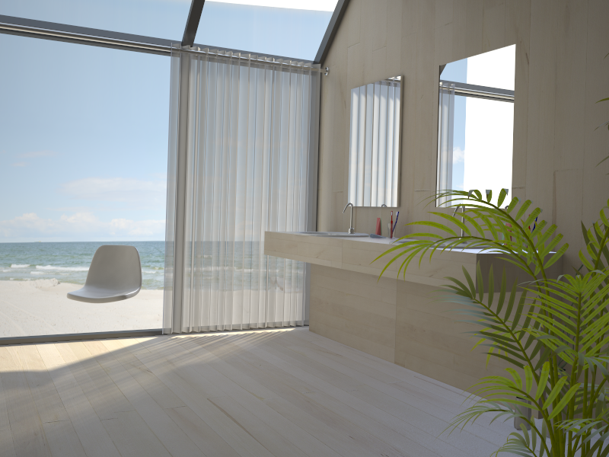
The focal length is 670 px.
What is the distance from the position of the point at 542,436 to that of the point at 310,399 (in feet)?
5.93

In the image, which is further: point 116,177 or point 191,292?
point 116,177

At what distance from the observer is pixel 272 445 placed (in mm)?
2720

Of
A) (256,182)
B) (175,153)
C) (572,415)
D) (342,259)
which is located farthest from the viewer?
(256,182)

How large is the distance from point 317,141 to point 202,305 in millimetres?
1546

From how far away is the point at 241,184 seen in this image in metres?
5.09

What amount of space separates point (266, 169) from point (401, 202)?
1.24 metres

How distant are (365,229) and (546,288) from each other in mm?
3349

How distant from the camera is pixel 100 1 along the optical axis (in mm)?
14419

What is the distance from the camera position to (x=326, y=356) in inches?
173

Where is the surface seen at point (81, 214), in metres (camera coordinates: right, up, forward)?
(-4.71, 0.30, 14.47)

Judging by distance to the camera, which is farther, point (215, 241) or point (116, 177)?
point (116, 177)

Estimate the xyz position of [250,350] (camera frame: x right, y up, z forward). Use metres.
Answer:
(-0.35, -0.81, 4.51)

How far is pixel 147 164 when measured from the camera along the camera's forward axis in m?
14.8

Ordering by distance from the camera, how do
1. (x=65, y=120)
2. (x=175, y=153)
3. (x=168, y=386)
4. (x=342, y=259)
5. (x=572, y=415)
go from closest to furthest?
(x=572, y=415)
(x=168, y=386)
(x=342, y=259)
(x=175, y=153)
(x=65, y=120)

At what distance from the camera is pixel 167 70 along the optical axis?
1485 centimetres

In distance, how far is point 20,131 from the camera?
14.0m

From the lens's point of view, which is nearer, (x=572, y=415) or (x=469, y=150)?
(x=572, y=415)

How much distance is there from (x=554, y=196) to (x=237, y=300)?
2.65 metres

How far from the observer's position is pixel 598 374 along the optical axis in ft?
9.76

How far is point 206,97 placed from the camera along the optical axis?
4.91m

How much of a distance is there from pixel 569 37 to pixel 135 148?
12642mm

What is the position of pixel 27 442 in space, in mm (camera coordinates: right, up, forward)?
(-1084, -836, 2725)
